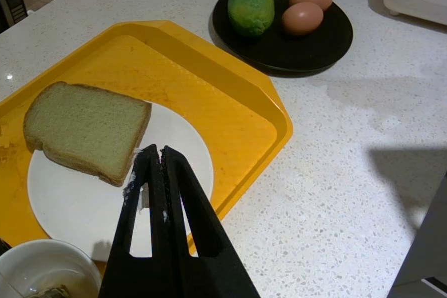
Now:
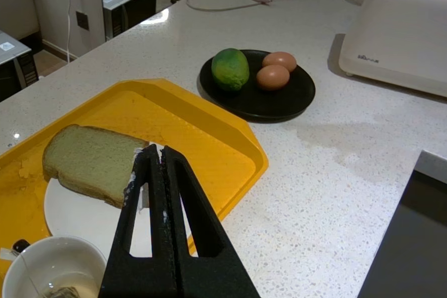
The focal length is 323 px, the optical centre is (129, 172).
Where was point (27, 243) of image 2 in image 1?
[3, 244]
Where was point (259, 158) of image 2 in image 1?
[281, 122]
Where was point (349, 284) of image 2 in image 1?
[380, 277]
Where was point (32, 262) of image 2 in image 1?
[9, 270]
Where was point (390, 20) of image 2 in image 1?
out of view
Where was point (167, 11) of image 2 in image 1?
out of view
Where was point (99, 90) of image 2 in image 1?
[92, 35]
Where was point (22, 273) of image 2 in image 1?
out of view
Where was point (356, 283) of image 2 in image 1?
[388, 276]
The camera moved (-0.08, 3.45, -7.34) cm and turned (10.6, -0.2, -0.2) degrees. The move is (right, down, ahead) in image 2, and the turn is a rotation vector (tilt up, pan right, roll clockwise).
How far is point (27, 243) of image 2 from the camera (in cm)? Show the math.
In image 1: (3, 244)
Lens distortion: small
Without the rotation = (3, 244) rotated by (-10.6, 0.2, 0.2) degrees = (-4, 310)
Parallax in y = 310 - 243 = 67 px
Pixels from centre = 310 - 172 = 138 px
Depth = (focal length · move down - pixels from centre · move ahead) / parallax = (323 · 3.45 - 138 · (-7.34)) / 67 = (1114.35 - (-1012.92)) / 67 = 2127.27 / 67 = 31.8 cm
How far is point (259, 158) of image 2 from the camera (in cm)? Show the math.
In image 1: (281, 122)
Lens distortion: small
Without the rotation = (281, 122) rotated by (-10.6, 0.2, 0.2) degrees = (281, 183)
Parallax in y = 183 - 158 = 25 px
Pixels from centre = 183 - 172 = 11 px
Depth = (focal length · move down - pixels from centre · move ahead) / parallax = (323 · 3.45 - 11 · (-7.34)) / 25 = (1114.35 - (-80.74)) / 25 = 1195.09 / 25 = 47.8 cm
